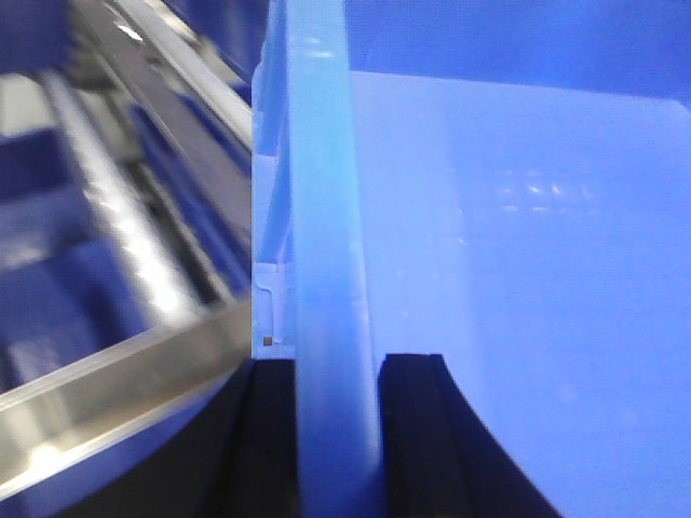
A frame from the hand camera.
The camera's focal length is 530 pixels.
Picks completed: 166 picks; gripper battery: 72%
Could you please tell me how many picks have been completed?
166 picks have been completed.
Estimate depth: the blue bin at pixel column 517, row 270.
29.8 centimeters
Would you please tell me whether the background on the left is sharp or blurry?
It is blurry.
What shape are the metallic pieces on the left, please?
Long, straight bars
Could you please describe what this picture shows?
A close-up view shows the rim and inside of a smooth blue container with dark gripper fingers at the bottom edge, and blurry silver metal bars over blue surfaces on the left.
If I'm looking through this camera, how far away is pixel column 334, row 342?
9.4 centimeters
From the camera, how far is pixel column 545, row 157?
33.1 centimeters
